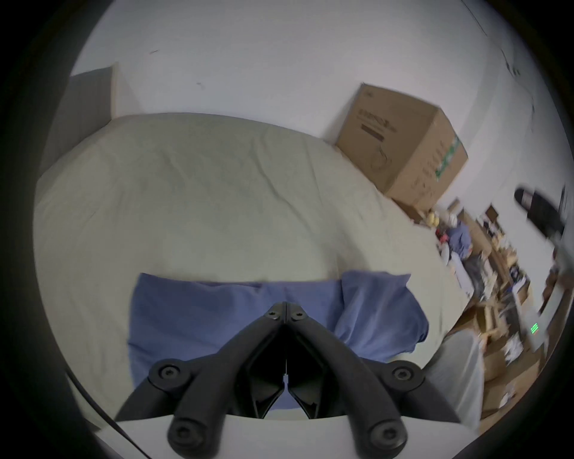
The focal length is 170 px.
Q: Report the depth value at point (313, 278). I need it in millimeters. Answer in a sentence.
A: Measured from the camera, point (313, 278) is 266 mm away.
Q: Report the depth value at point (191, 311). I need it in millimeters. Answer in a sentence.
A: Measured from the camera, point (191, 311) is 167 mm away.
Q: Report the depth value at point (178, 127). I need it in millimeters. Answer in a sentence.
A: Measured from the camera, point (178, 127) is 519 mm away.
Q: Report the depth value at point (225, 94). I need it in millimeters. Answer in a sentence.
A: Measured from the camera, point (225, 94) is 694 mm away.
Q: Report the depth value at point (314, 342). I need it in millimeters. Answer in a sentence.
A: Measured from the camera, point (314, 342) is 66 mm away.
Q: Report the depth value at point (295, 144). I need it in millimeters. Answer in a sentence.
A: Measured from the camera, point (295, 144) is 718 mm away.
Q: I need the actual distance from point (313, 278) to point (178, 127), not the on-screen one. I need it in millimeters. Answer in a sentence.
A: Point (178, 127) lies at a distance from point (313, 278) of about 748 mm.
